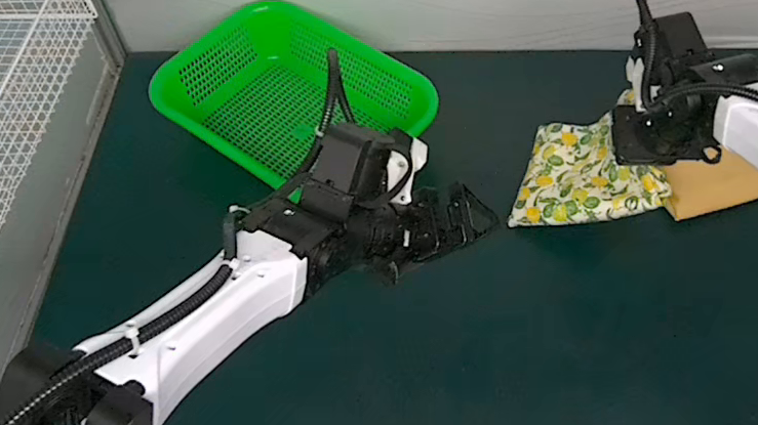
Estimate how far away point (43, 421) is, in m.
0.467
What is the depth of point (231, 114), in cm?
115.0
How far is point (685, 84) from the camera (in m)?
0.695
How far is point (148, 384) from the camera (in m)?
0.453
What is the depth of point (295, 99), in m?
1.171
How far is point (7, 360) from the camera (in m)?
0.955
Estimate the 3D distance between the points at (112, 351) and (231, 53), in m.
0.757
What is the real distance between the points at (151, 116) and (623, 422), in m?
0.733
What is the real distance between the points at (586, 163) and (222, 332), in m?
0.616
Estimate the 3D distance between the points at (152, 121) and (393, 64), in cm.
34.8
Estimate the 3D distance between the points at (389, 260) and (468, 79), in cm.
41.1
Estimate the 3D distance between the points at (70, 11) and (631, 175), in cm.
66.7
